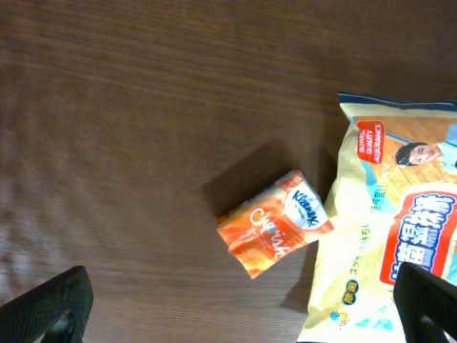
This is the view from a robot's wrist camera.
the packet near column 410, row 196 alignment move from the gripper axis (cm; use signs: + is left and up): [-12, -4]
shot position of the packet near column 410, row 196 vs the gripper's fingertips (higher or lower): higher
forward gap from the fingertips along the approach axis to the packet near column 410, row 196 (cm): 12
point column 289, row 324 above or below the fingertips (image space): below
